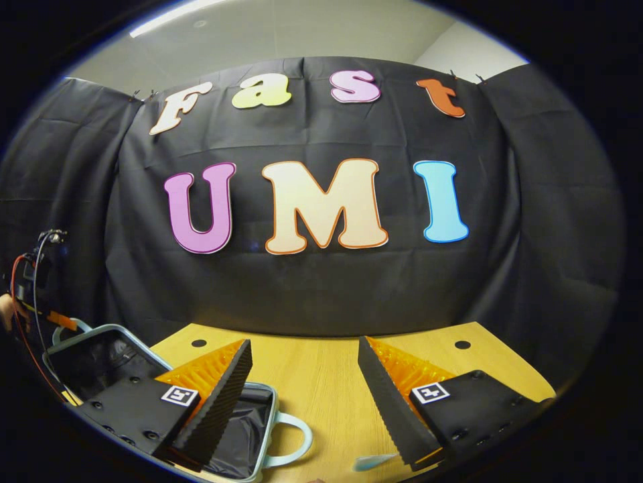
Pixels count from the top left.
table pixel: column 320, row 376
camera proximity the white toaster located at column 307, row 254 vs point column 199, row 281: Not in frame
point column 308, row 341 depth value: 25 inches
